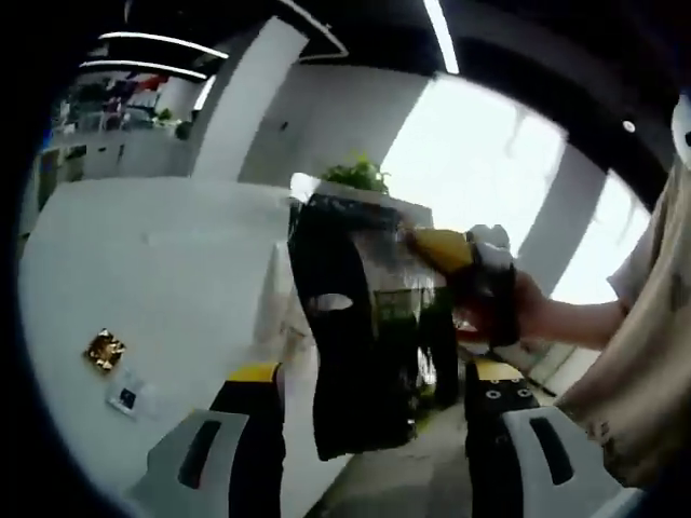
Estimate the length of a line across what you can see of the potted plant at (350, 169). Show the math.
True size ≈ 27.1 cm
Opposite edges: (331, 166), (386, 176)
Size in the image = √((386 − 331)² + (176 − 166)²) = 56 px
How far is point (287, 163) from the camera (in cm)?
270.6
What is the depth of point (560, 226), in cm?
173.3
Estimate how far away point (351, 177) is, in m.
1.00
